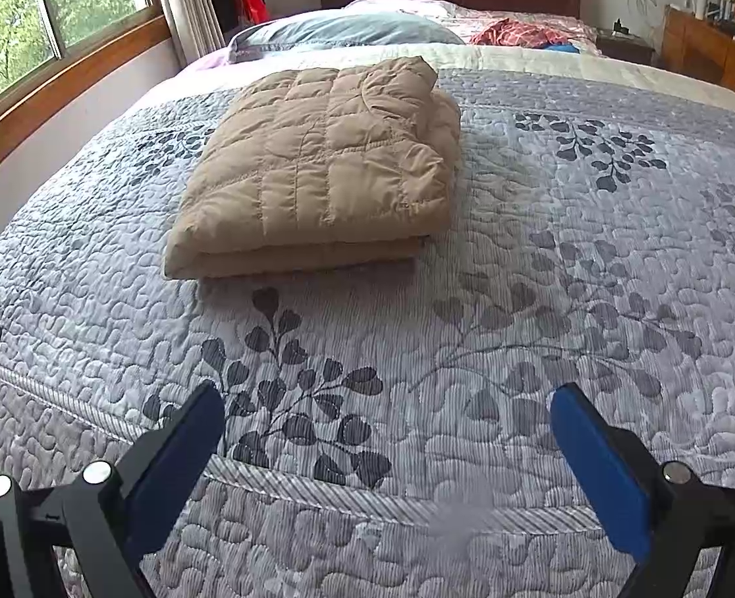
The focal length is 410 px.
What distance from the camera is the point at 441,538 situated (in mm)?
186

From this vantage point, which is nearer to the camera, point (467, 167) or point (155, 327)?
point (155, 327)

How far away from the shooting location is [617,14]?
1891 millimetres

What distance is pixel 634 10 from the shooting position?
181.1cm

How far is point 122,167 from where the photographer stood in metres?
0.550

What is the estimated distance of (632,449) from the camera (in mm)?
75

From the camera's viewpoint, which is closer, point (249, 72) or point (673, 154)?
point (673, 154)

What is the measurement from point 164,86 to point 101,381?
3.001 ft

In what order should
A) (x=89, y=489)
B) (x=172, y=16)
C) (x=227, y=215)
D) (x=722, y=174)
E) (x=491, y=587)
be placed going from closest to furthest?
(x=89, y=489)
(x=491, y=587)
(x=227, y=215)
(x=722, y=174)
(x=172, y=16)

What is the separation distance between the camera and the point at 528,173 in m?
0.374

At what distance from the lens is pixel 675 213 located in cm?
31.5

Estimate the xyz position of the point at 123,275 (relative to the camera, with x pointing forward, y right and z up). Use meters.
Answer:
(0.357, -0.250, 0.021)

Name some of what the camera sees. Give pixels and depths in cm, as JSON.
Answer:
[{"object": "grey leaf-patterned bedspread", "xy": [585, 275], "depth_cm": 27.9}, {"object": "tan quilted puffer jacket", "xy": [322, 169], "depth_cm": 29.4}]

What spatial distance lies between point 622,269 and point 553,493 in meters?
0.188

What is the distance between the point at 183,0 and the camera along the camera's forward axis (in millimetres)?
1539

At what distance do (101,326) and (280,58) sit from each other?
791mm

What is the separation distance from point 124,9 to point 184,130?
5.969ft

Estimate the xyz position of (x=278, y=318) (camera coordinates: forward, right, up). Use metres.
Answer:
(0.294, -0.066, -0.015)
